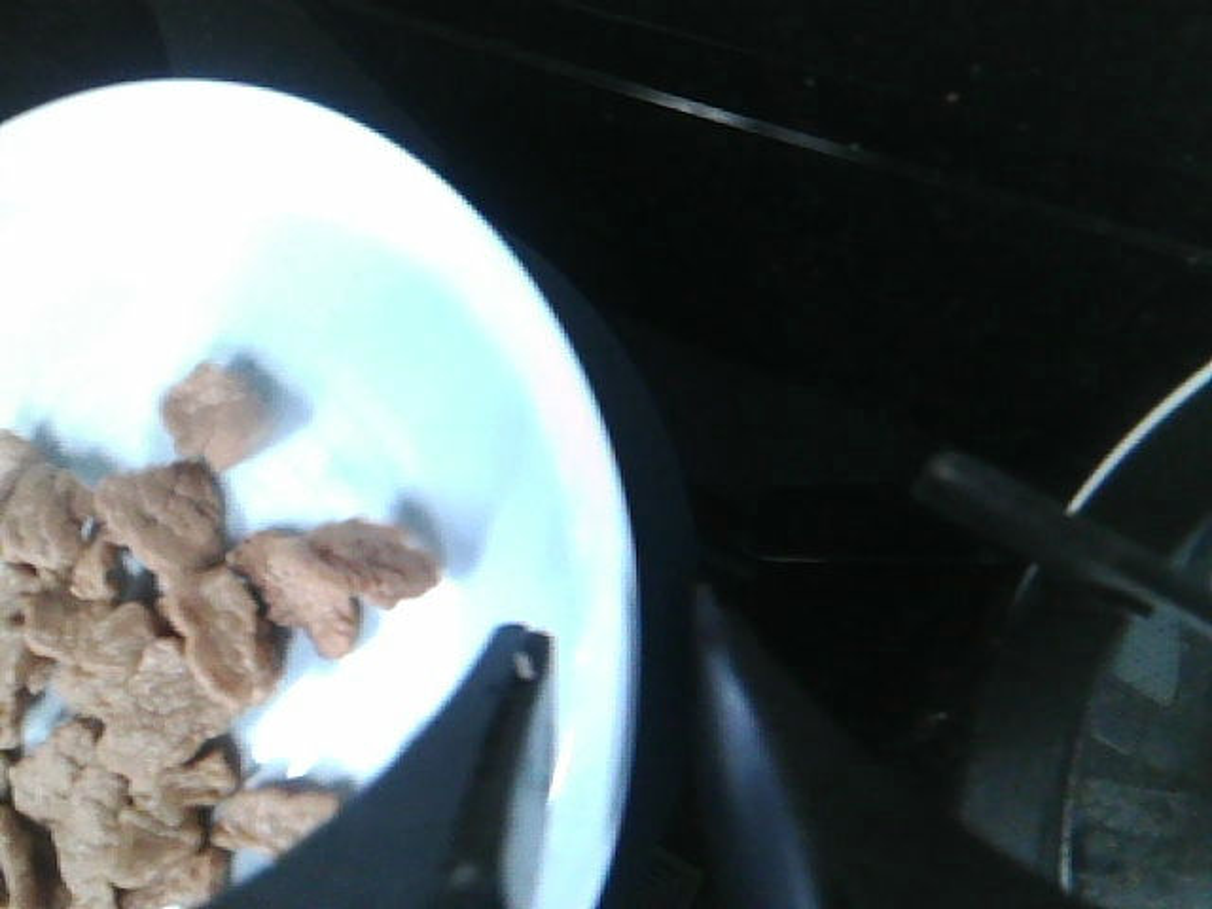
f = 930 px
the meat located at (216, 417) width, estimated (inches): 0.7
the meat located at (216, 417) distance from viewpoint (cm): 16.7
